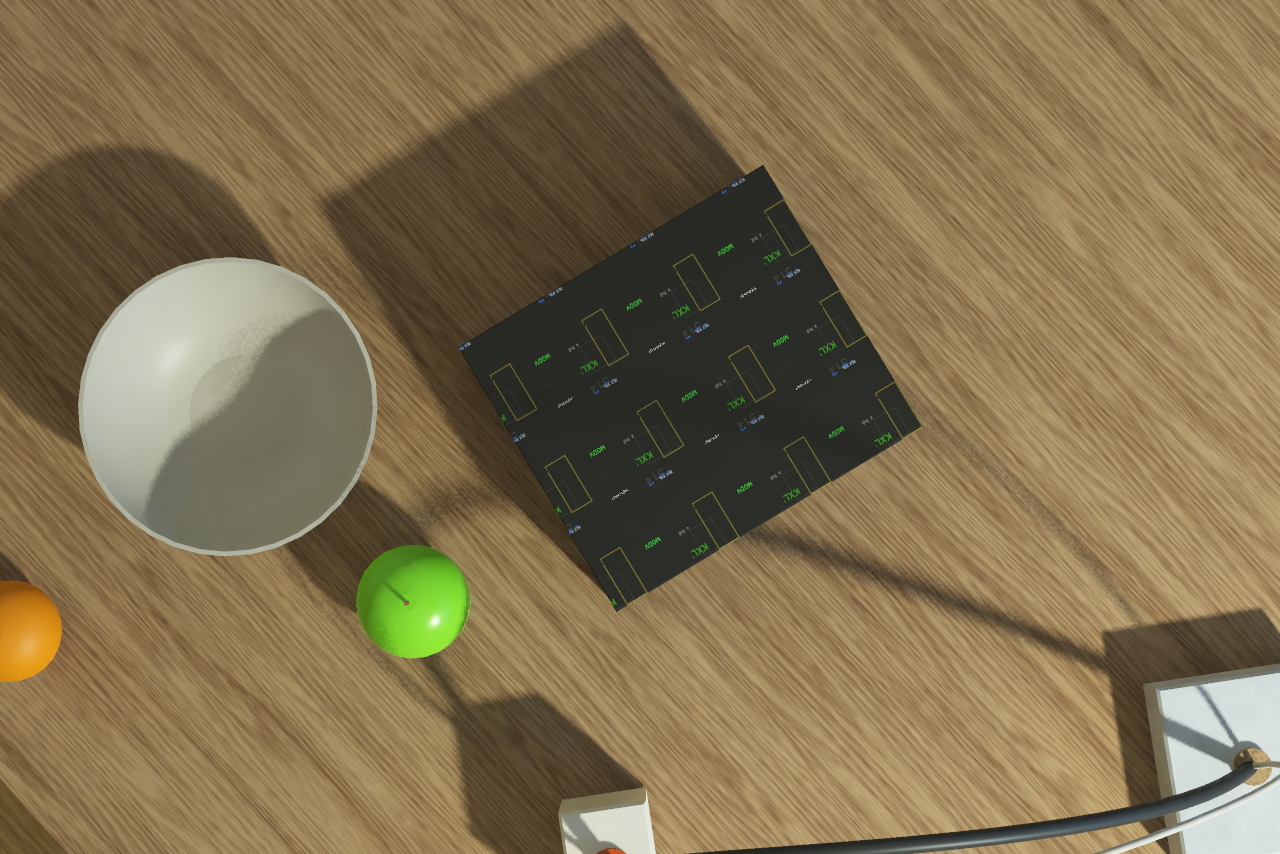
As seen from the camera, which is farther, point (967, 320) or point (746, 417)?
point (967, 320)

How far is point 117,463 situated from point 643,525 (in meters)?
0.351

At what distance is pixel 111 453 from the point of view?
1.364 m

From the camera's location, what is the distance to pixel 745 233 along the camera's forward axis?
1.326m

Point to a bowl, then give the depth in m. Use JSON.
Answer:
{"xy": [227, 406], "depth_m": 1.408}

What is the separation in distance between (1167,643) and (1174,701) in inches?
2.10

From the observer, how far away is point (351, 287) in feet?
4.644

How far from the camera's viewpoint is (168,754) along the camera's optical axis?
1.401m

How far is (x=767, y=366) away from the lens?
4.339 feet

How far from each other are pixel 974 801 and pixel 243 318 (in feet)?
1.936

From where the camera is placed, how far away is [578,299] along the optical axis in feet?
4.345

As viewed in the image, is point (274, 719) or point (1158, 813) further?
point (274, 719)

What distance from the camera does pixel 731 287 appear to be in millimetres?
1325

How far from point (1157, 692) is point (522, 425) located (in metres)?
0.452

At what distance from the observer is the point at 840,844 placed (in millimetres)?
1193

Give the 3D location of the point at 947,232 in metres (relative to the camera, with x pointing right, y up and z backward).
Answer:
(0.210, 0.133, -1.417)

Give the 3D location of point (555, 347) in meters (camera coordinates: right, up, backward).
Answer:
(-0.054, 0.051, -1.323)
